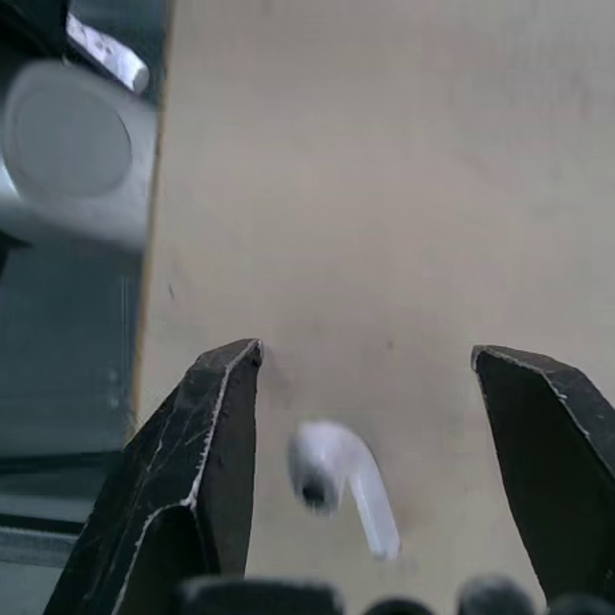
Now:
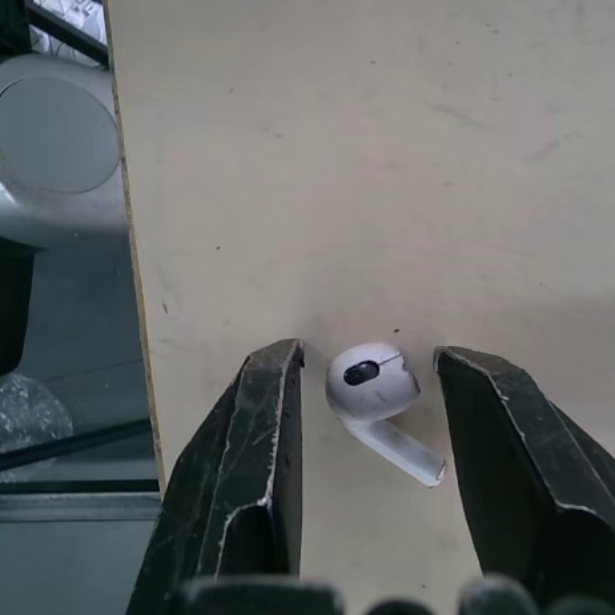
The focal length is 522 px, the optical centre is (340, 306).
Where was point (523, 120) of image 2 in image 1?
[528, 180]
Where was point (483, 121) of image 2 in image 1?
[493, 175]
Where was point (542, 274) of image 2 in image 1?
[529, 318]
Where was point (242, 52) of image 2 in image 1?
[291, 77]
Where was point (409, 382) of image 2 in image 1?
moved
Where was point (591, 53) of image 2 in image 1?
[592, 135]
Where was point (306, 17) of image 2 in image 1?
[352, 59]
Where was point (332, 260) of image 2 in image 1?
[339, 273]
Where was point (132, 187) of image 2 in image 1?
[163, 175]
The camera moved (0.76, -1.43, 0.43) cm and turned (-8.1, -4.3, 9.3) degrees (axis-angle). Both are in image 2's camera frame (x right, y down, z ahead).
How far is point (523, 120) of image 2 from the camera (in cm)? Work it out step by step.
Same point in image 1: (528, 180)
Lens distortion: small
Corrected for the turn = (528, 180) rotated by (8.1, 4.3, -9.3) degrees = (553, 59)
Disparity in y = 59 − 120 = -61 px
Pixels from centre = 59 − 306 = -247 px
Depth = (focal length × move down − pixels from centre × move ahead) ÷ disparity = (522 × (-1.43) − (-247) × 0.43) ÷ (-61) = (-746.46 − (-106.21)) ÷ (-61) = -640.25 ÷ (-61) = 10.5 cm
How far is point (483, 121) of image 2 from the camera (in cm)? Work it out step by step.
Same point in image 1: (493, 175)
Lens distortion: small
Corrected for the turn = (493, 175) rotated by (8.1, 4.3, -9.3) degrees = (514, 60)
Disparity in y = 60 − 121 = -61 px
Pixels from centre = 60 − 306 = -246 px
Depth = (focal length × move down − pixels from centre × move ahead) ÷ disparity = (522 × (-1.43) − (-246) × 0.43) ÷ (-61) = (-746.46 − (-105.78)) ÷ (-61) = -640.68 ÷ (-61) = 10.5 cm
